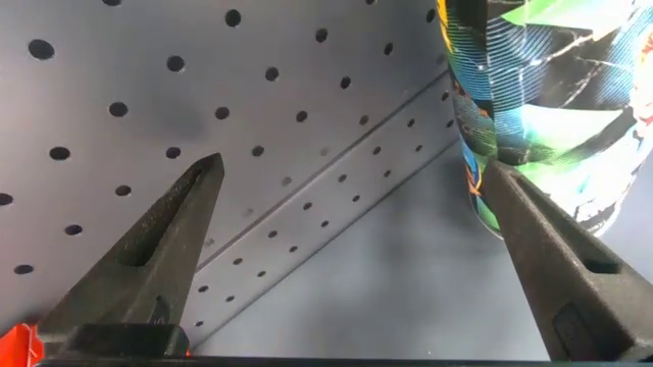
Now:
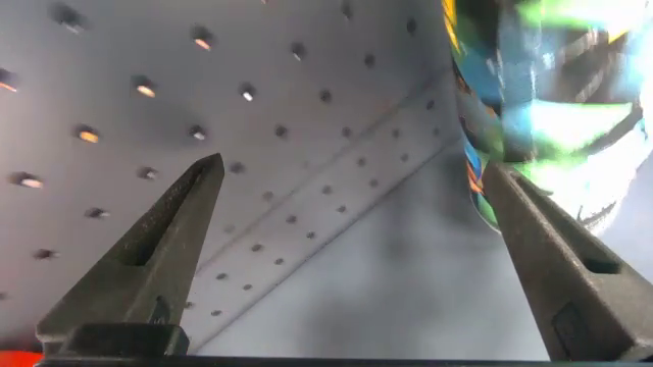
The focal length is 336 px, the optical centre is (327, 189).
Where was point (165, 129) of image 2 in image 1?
[188, 113]
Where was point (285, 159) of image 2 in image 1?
[301, 147]
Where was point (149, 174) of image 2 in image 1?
[170, 158]
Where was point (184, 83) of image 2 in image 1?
[208, 66]
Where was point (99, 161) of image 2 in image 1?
[123, 142]
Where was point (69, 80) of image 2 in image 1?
[99, 59]
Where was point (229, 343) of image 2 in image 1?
[240, 331]
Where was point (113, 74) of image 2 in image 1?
[141, 55]
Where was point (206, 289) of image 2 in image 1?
[219, 276]
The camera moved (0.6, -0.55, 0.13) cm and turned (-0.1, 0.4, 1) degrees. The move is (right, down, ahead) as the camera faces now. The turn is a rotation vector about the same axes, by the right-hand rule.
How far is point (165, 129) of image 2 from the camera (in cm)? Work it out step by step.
In image 1: (188, 113)
Lens distortion: small
With the camera's turn undone = (188, 113) rotated by (0.1, -0.4, -1) degrees = (184, 115)
Disparity in x = 184 - 165 = 19 px
Pixels from centre = 184 - 327 = -143 px
Depth = (focal length * move right - pixels from centre * move ahead) / disparity = (336 * 0.6 - (-143) * 0.13) / 19 = (201.6 - (-18.59)) / 19 = 220.19 / 19 = 11.6 cm
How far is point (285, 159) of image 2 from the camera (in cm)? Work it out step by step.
In image 1: (301, 147)
Lens distortion: small
With the camera's turn undone = (301, 147) rotated by (0.1, -0.4, -1) degrees = (298, 147)
Disparity in x = 298 - 285 = 13 px
Pixels from centre = 298 - 327 = -29 px
Depth = (focal length * move right - pixels from centre * move ahead) / disparity = (336 * 0.6 - (-29) * 0.13) / 13 = (201.6 - (-3.77)) / 13 = 205.37 / 13 = 15.8 cm
